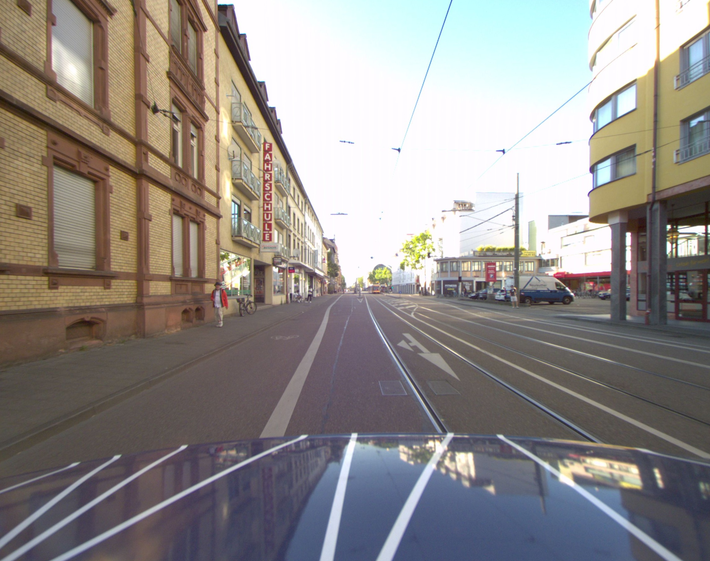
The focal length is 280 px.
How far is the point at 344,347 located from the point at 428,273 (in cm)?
6705

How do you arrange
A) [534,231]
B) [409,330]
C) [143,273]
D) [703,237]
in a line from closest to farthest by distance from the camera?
[143,273] < [409,330] < [703,237] < [534,231]

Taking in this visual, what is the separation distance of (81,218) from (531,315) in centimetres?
2067

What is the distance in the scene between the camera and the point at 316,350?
778 centimetres

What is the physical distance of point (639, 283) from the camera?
48.5 feet

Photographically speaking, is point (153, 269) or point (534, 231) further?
point (534, 231)

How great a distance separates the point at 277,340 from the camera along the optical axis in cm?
936

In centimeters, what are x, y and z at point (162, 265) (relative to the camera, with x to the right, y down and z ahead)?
(-593, -43, 875)

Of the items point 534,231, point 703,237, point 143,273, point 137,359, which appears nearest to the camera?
point 137,359

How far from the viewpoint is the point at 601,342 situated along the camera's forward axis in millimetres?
8513

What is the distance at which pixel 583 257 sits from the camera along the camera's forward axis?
40415mm

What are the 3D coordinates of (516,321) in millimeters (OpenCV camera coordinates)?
(7860, 2033, 13802)

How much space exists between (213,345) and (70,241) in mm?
3931

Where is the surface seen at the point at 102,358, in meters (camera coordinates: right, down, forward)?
(-5.51, 1.70, 6.11)

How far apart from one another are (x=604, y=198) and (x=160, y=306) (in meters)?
18.6

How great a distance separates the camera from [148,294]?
8062 millimetres

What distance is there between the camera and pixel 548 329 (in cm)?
1115

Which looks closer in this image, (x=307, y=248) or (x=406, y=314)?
(x=406, y=314)

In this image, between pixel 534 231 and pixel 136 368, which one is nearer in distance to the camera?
pixel 136 368

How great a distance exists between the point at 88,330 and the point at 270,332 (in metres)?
5.63

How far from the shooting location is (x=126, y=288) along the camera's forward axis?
7485 mm

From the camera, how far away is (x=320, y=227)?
53823 mm

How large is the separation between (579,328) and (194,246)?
1573cm
